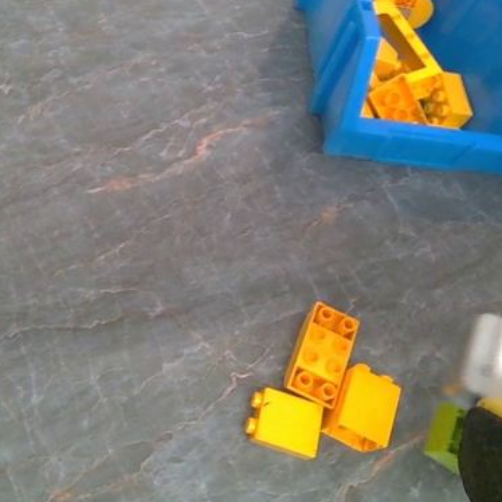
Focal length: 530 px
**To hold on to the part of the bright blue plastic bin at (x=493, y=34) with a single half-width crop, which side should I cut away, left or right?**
Left.

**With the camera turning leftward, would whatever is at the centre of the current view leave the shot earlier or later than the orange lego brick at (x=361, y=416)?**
Later.

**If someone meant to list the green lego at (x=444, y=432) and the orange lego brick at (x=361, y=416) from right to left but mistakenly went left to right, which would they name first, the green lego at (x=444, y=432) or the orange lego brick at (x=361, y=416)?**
The orange lego brick.

